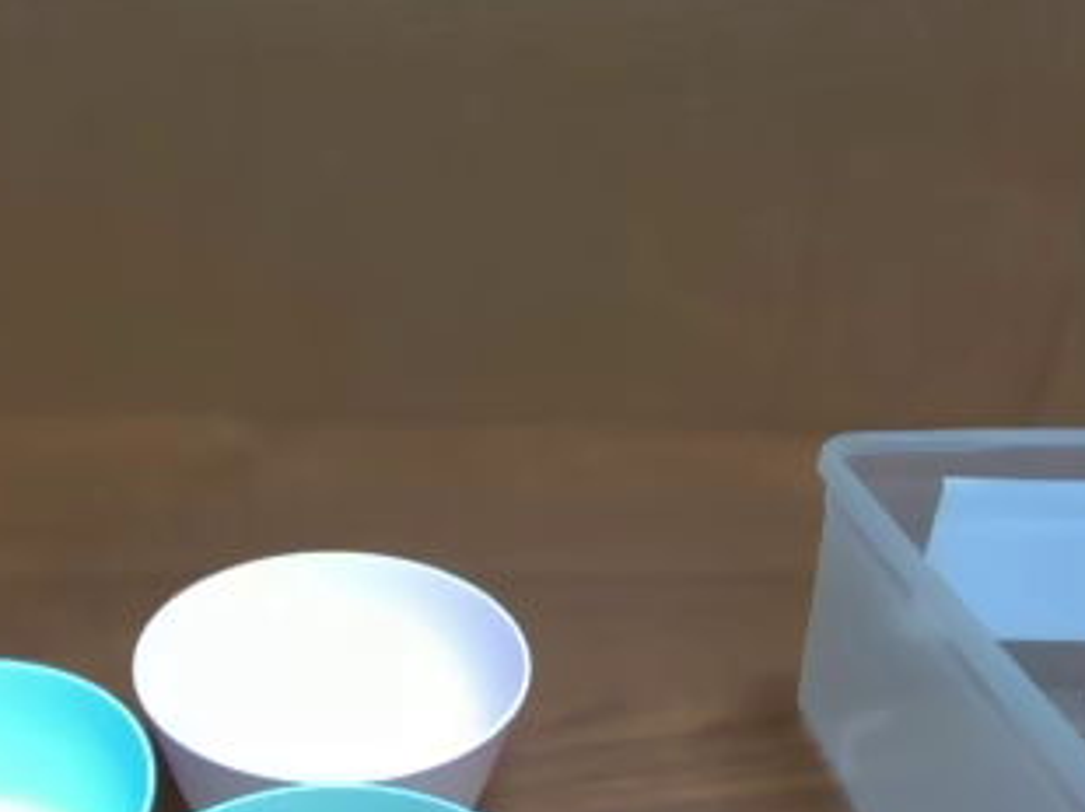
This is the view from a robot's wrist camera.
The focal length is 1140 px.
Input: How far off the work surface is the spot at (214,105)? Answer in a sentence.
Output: It's 158 millimeters up.
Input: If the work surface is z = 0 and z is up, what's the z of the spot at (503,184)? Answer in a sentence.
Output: It's 125 millimeters up.
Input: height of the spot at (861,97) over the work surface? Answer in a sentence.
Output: Its height is 170 millimeters.
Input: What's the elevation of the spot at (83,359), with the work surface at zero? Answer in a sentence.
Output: It's 30 millimeters up.
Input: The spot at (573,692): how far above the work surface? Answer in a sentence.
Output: Its height is 0 millimeters.
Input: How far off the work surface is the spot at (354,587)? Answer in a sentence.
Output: Its height is 39 millimeters.
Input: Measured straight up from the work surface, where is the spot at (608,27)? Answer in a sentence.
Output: It's 197 millimeters up.
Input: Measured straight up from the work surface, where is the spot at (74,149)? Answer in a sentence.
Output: Its height is 137 millimeters.
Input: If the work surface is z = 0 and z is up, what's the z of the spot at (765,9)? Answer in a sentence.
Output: Its height is 207 millimeters.
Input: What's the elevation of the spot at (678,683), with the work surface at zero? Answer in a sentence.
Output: Its height is 0 millimeters.
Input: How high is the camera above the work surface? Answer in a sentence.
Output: The camera is at 247 millimeters.
